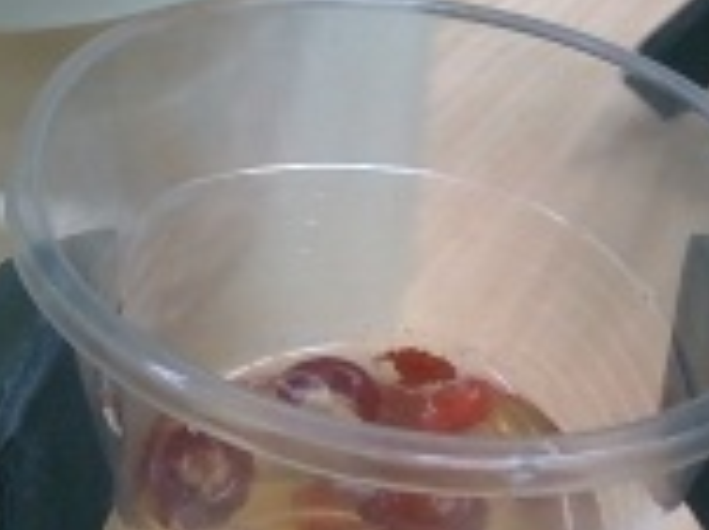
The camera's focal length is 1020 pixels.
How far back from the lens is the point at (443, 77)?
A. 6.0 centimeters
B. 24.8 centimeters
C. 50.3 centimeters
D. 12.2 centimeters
D
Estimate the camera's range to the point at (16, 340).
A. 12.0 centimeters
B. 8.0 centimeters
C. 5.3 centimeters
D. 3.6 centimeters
B
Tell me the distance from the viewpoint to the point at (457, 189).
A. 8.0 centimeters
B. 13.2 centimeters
B
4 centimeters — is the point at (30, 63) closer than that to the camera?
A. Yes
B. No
B
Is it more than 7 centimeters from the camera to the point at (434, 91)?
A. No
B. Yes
B
